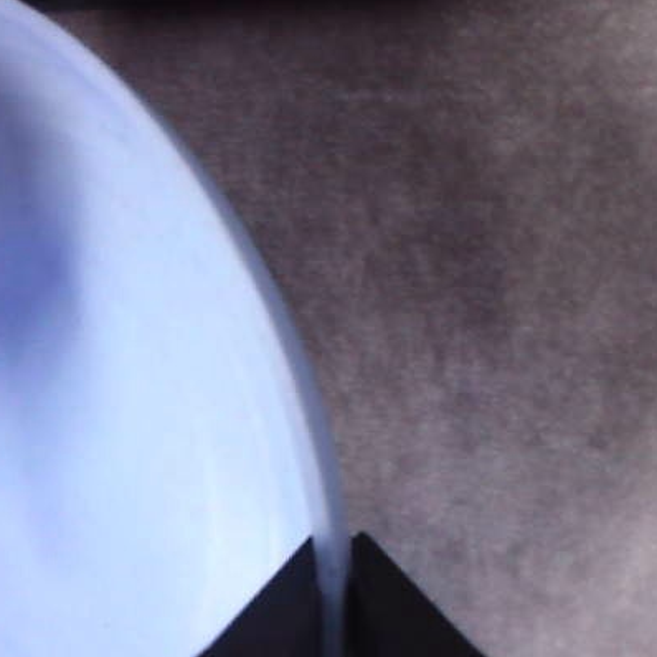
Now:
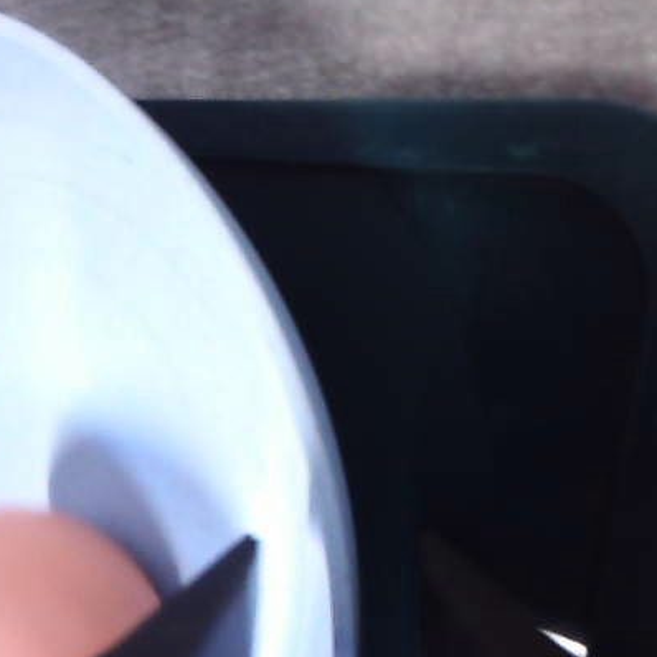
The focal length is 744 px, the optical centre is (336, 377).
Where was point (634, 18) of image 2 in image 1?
out of view
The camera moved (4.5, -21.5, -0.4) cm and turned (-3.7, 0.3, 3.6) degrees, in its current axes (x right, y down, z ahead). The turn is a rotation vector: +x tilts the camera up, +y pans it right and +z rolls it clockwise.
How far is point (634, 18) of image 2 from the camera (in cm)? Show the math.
Match in image 1: out of view, so can't triangulate
Depth by eye ≈ 9.7 cm
